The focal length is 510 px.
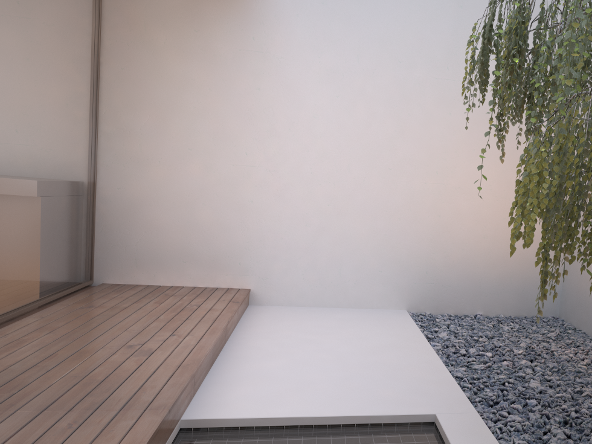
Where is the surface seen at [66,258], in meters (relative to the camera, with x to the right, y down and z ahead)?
(-1.48, 0.26, 4.01)

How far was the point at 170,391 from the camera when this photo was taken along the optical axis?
2.25 metres

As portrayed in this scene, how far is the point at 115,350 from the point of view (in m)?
2.79

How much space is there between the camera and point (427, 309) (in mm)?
4349

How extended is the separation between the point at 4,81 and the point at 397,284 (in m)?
2.86

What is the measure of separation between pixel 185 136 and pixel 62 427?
2.73 metres

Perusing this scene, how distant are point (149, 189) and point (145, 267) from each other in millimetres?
603

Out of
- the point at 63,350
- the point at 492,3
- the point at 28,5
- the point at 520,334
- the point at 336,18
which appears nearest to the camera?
the point at 492,3

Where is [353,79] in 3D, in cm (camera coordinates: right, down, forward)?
(44, -116, 425)

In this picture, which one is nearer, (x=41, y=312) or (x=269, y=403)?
(x=269, y=403)

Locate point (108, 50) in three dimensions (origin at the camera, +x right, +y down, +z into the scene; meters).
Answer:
(-1.32, -1.23, 4.32)

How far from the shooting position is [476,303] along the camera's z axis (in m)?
4.33

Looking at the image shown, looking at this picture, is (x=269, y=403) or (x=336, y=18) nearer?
(x=269, y=403)

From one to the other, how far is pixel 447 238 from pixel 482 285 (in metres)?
0.55

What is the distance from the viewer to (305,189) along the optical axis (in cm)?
433

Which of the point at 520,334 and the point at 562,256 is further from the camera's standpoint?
the point at 562,256

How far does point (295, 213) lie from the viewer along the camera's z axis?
434 centimetres

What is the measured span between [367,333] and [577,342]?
64.1 inches

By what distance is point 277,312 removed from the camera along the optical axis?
4.20 meters

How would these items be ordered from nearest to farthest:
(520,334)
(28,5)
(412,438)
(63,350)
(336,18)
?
(412,438) → (63,350) → (28,5) → (520,334) → (336,18)

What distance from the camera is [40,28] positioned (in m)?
3.54

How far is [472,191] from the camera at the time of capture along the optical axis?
14.0ft

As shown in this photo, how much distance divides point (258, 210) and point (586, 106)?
3172 millimetres
